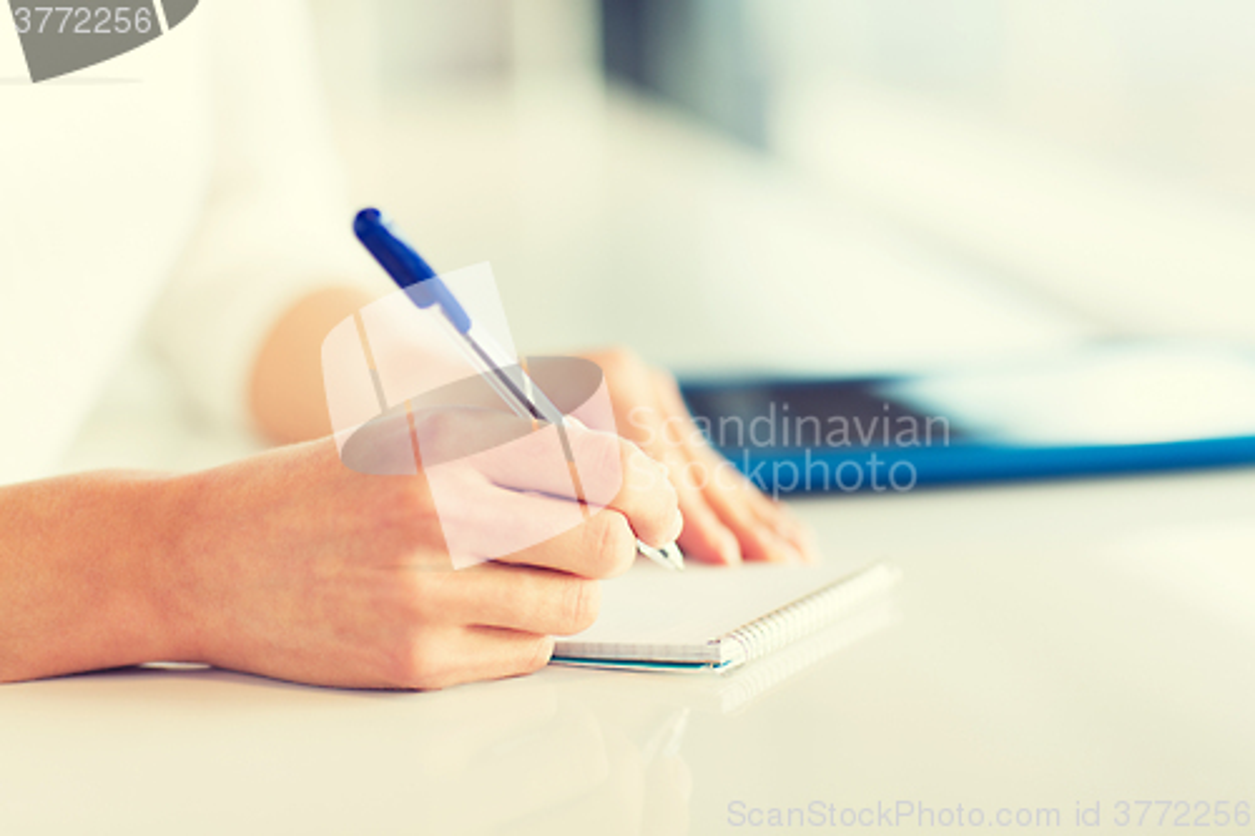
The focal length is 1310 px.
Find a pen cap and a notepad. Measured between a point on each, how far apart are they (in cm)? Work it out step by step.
Pen cap: pixel (407, 267), depth: about 37.8 cm
Notepad: pixel (716, 613), depth: about 43.3 cm
Offset across the image: about 14.2 cm
Depth offset = 43.3 - 37.8 = 5.5 cm
Distance = sqrt(offset across the image^2 + depth offset^2) = sqrt(14.2^2 + 5.5^2) = 15.2 cm
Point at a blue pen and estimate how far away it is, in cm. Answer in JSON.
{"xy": [475, 342], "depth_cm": 36.7}
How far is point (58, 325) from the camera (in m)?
0.578
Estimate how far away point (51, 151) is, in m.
0.548
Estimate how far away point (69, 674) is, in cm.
40.8
